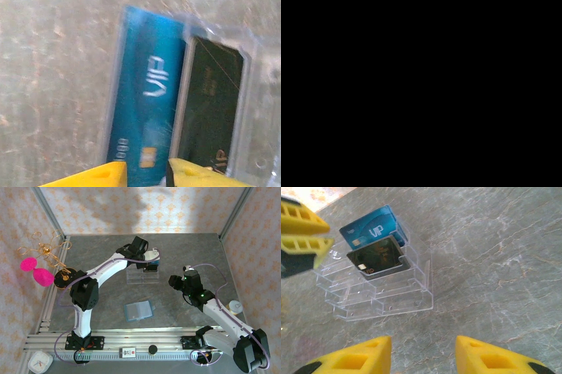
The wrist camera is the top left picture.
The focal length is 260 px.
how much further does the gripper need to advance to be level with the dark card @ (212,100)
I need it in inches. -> It's 2 inches.
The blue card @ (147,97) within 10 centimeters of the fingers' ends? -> yes
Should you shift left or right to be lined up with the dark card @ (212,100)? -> That's right.
